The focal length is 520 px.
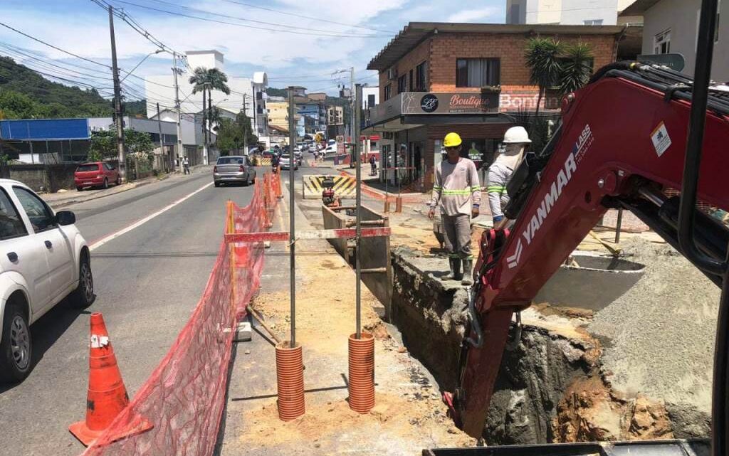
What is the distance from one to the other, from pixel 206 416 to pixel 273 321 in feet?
10.4

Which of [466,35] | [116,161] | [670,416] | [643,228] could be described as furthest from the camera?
[116,161]

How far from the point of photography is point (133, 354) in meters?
5.45

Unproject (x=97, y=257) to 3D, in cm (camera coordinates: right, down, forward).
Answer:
(-519, 57, 1011)

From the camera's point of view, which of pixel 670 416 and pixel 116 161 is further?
pixel 116 161

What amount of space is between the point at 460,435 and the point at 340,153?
6606 centimetres

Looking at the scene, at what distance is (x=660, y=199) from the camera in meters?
1.89

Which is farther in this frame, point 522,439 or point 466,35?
point 466,35

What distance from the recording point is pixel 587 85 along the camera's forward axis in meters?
2.34

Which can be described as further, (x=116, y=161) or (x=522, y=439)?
(x=116, y=161)

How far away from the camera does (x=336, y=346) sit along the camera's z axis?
19.4ft

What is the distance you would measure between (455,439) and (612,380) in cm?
169

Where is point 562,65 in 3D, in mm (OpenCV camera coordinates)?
(8677, -7129, 22859)

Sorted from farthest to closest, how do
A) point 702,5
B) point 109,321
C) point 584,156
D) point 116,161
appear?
point 116,161 → point 109,321 → point 584,156 → point 702,5

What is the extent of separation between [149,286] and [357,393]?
494 cm

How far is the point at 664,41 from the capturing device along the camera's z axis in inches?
641

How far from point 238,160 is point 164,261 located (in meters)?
19.6

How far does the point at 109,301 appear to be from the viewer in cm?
728

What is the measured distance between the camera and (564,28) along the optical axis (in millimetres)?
24250

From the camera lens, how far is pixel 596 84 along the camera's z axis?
2248 millimetres

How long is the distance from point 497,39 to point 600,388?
22.5 metres

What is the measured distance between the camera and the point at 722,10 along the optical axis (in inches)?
487

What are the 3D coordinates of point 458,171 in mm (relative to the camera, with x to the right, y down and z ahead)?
(1195, -718, 6645)
